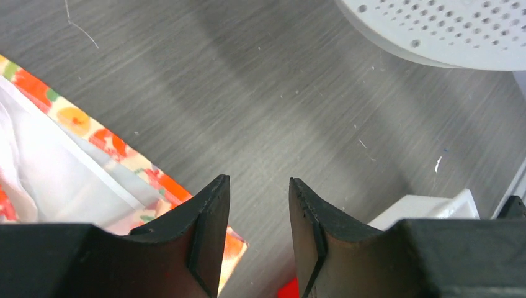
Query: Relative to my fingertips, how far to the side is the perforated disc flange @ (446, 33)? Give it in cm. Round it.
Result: 9 centimetres to the right
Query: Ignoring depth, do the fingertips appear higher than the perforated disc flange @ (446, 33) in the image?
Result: no
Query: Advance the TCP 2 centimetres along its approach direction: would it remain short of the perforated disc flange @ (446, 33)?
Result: yes
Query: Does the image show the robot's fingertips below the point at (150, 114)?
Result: yes
